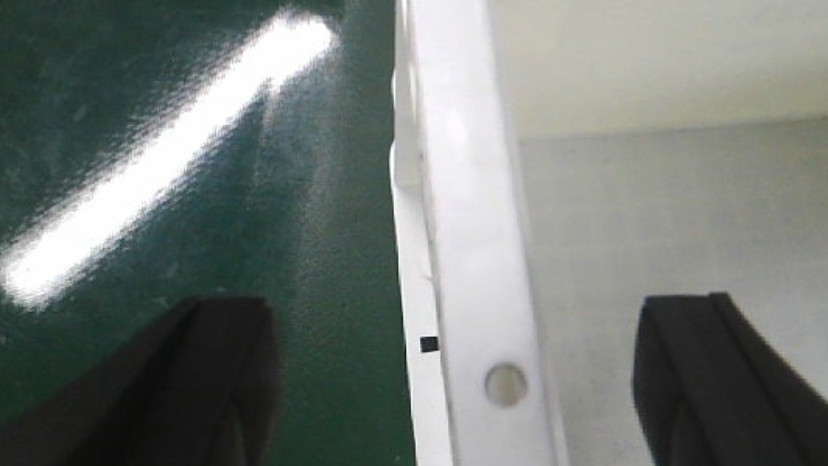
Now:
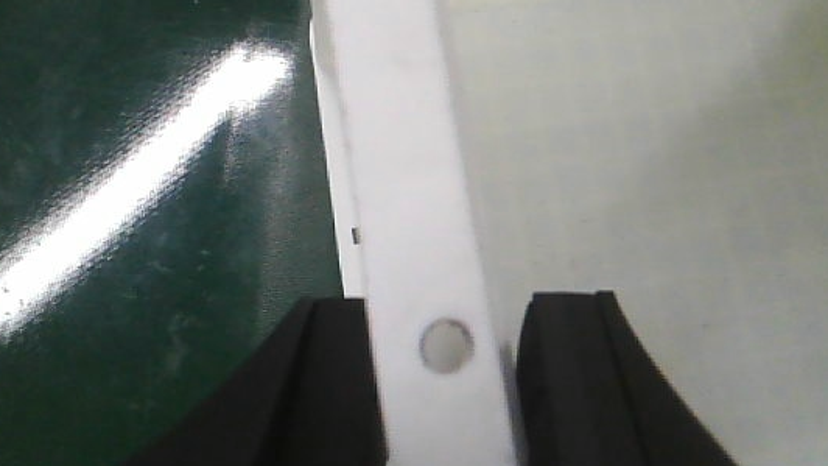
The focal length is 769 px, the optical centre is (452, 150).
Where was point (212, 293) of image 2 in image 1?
hidden
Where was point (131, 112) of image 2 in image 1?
[143, 116]
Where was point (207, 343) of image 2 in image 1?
hidden
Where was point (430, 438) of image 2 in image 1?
moved
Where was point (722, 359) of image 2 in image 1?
out of view
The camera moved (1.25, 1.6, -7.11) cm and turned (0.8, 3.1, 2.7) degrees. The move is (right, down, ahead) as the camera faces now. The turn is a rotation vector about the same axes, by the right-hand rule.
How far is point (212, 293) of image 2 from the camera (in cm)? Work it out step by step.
Match in image 1: hidden, so can't triangulate
Depth by eye: about 38.4 cm
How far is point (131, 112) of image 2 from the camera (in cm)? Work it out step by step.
Match in image 1: (143, 116)
Lens distortion: small
Without the rotation = (143, 116) rotated by (-0.8, -3.1, -2.7) degrees = (93, 142)
Parallax in x = 93 - 131 = -38 px
Pixels from centre = 93 - 452 = -359 px
Depth = (focal length * move right - pixels from centre * move ahead) / parallax = (769 * 1.25 - (-359) * (-7.11)) / (-38) = (961.25 - 2552.49) / (-38) = -1591.24 / (-38) = 41.9 cm
